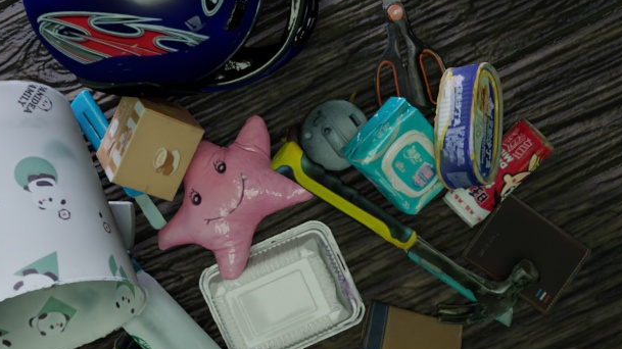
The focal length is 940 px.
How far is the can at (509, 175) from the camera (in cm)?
108.8
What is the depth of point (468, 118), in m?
1.034
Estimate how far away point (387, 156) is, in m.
1.039
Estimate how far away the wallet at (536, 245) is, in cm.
110.6
